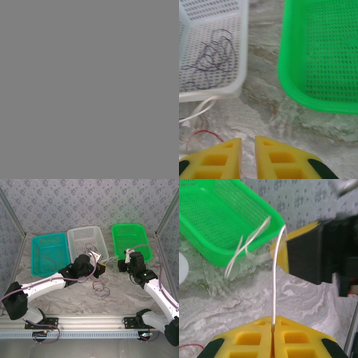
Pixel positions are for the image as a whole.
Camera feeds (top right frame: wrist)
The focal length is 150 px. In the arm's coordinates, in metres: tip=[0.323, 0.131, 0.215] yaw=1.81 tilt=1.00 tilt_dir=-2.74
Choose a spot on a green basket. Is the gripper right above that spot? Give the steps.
Green basket: pixel (286, 81)
Going straight down, the gripper lands at: (277, 163)
Error right in the image: about 0.033 m
Error up in the image: about 0.097 m
Image right, in the arm's axes = (cos(yaw), sin(yaw)) = (cos(1.81), sin(1.81)) = (-0.237, 0.972)
Image up, in the arm's axes = (-sin(yaw), cos(yaw)) = (-0.972, -0.237)
Move = error right * image right + error up * image up = 0.033 * (-0.237, 0.972) + 0.097 * (-0.972, -0.237) = (-0.102, 0.009) m
Goal = tip + move = (0.323, 0.131) + (-0.102, 0.009) = (0.221, 0.140) m
Length of the move = sqrt((-0.102)^2 + 0.009^2) = 0.102 m
Lined up (within 0.02 m)? 0.102 >= 0.02, so no
